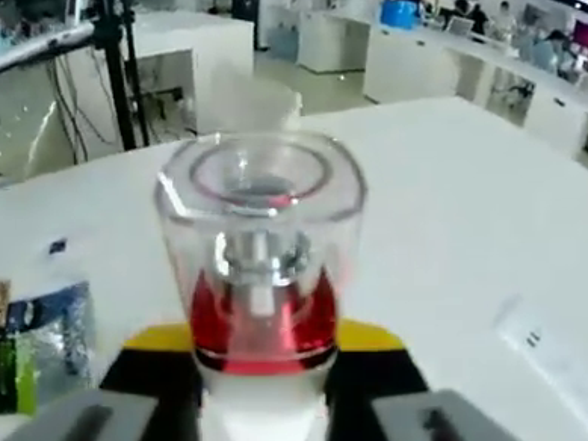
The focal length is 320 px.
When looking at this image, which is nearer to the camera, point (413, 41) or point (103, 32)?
point (103, 32)

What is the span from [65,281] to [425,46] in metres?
2.64

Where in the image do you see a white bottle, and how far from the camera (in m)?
(260, 280), 0.071 m

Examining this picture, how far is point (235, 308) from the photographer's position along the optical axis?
0.07 m

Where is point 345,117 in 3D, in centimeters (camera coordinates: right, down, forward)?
(9.6, -18.5, 54.6)

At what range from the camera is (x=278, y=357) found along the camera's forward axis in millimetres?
79

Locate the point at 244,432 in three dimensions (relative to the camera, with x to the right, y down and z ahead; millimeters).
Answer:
(-17, 86, 105)

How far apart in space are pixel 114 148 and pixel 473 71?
287.0 cm

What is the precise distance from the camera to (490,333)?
0.742ft

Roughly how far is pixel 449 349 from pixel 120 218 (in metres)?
0.34

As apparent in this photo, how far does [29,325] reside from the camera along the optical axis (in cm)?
18.4

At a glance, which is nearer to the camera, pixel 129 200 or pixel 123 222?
pixel 123 222

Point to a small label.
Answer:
(563, 348)

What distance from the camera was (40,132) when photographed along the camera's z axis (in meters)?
2.02

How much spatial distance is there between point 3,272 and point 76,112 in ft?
5.36

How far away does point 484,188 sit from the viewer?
1.307ft

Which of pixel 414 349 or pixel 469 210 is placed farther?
pixel 469 210

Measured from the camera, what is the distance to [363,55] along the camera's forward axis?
3.40 meters

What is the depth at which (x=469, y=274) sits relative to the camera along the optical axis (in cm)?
27.8
